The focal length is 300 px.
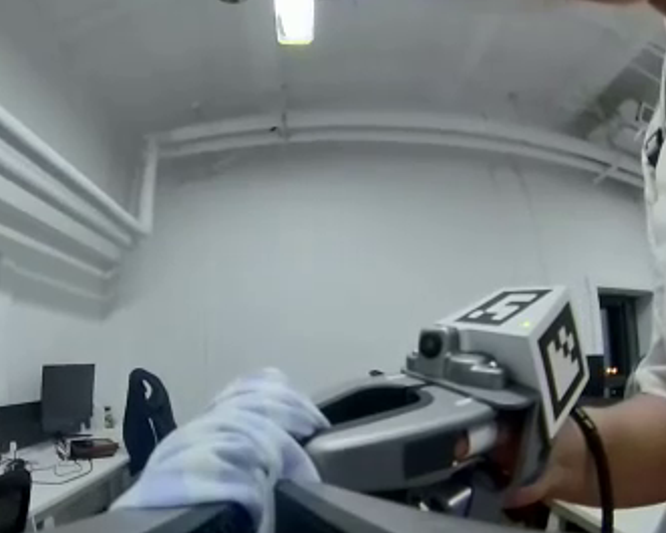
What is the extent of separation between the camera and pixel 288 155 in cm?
247.5

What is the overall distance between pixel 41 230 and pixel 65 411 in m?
1.044

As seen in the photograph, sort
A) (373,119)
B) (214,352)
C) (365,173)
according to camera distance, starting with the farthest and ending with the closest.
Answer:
1. (365,173)
2. (373,119)
3. (214,352)

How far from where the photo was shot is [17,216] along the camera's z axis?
1.042m

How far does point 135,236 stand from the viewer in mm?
1607

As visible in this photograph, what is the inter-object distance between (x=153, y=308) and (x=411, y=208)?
2.087 m

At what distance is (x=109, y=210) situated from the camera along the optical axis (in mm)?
1291

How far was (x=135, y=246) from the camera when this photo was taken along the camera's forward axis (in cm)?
180.7

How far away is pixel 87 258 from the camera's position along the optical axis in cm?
166.1

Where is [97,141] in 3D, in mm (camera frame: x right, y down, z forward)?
(-1562, -988, 1740)

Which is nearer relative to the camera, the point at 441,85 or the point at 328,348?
the point at 328,348

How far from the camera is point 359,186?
2.450 m

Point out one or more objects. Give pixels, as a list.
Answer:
- cloth (254, 489)

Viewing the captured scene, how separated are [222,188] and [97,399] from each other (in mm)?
1918

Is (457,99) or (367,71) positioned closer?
(367,71)

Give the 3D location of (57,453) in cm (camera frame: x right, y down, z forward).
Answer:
(-127.4, 83.5, 85.6)

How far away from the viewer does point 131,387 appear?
1.140 meters

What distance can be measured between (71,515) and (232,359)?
1.554 metres
